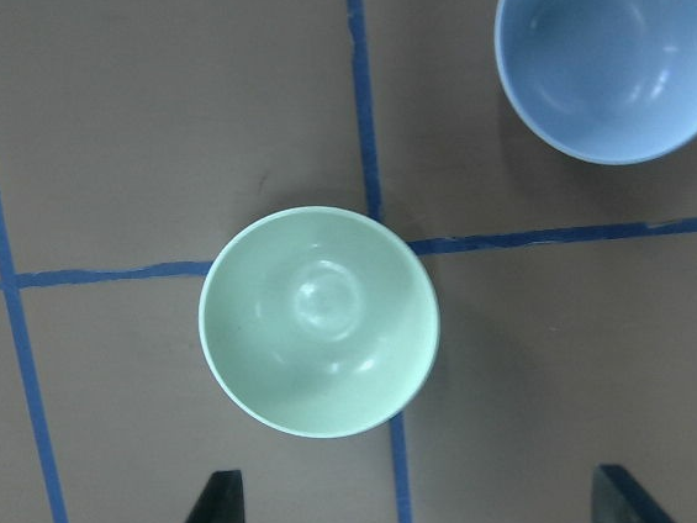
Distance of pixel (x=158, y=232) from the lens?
37.1cm
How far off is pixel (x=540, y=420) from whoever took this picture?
39.2cm
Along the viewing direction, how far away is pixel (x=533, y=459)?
39.7cm
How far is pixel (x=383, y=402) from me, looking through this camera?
34.1cm
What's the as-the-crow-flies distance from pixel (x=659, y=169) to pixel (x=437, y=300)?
16.6cm
